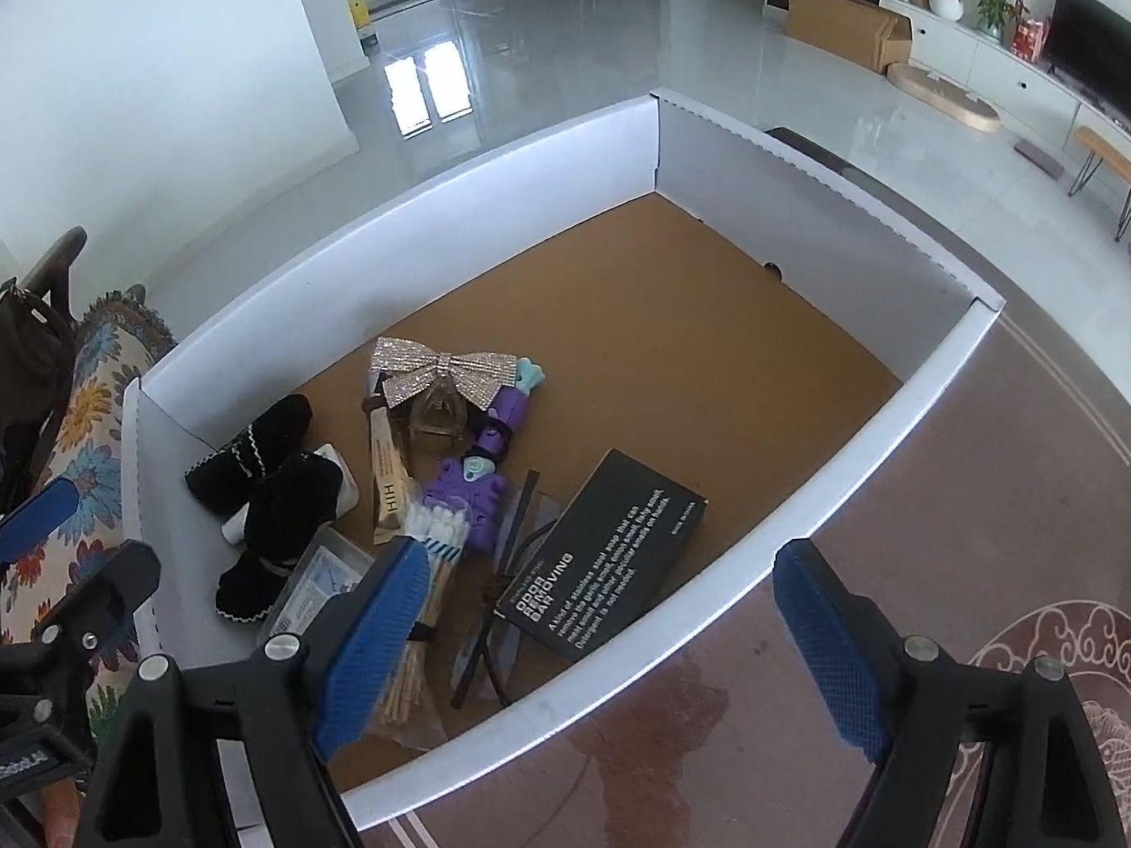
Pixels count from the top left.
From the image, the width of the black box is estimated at 5.9 cm.
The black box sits 23.5 cm from the camera.
